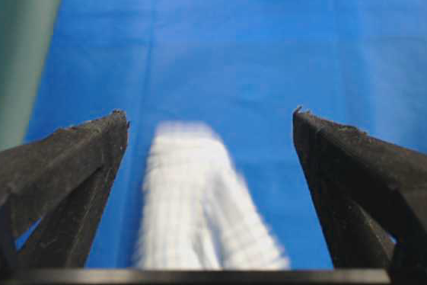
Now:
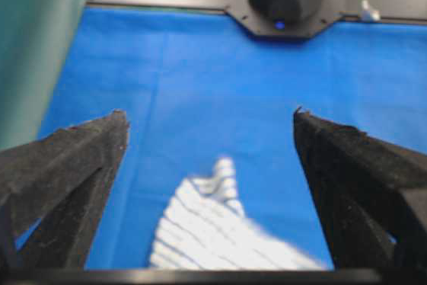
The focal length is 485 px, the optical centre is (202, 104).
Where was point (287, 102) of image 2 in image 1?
[289, 44]
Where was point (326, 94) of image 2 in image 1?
[329, 32]
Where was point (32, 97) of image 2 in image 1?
[25, 63]
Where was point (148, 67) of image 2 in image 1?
[141, 20]
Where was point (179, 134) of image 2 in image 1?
[179, 87]
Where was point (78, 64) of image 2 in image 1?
[69, 24]
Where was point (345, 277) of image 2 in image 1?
on the gripper
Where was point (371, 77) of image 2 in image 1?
[377, 9]
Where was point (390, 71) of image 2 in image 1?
[397, 0]
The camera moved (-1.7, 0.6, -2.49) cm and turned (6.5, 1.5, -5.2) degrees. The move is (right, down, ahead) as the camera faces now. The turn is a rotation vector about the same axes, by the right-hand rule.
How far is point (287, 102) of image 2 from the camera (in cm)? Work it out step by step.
Same point in image 1: (289, 44)
Lens distortion: small
Corrected for the turn = (289, 44) rotated by (-6.5, -1.5, 5.2) degrees = (278, 107)
Parallax in x = 278 - 287 = -9 px, too small to triangulate
Depth ~ 71.6 cm
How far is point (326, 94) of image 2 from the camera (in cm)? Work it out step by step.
Same point in image 1: (329, 32)
Lens distortion: small
Corrected for the turn = (329, 32) rotated by (-6.5, -1.5, 5.2) degrees = (318, 99)
Parallax in x = 318 - 326 = -8 px, too small to triangulate
Depth ~ 72.2 cm
